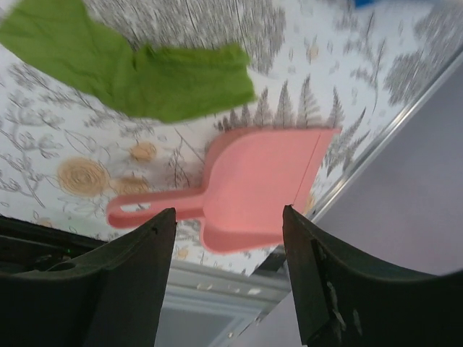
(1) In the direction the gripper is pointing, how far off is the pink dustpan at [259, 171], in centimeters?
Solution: Roughly 10.2 cm.
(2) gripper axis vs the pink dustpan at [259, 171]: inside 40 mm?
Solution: No.
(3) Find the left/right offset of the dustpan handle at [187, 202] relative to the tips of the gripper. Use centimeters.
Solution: 3.7 cm to the left.
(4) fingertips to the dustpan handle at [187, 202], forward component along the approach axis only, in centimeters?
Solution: Roughly 5.6 cm.
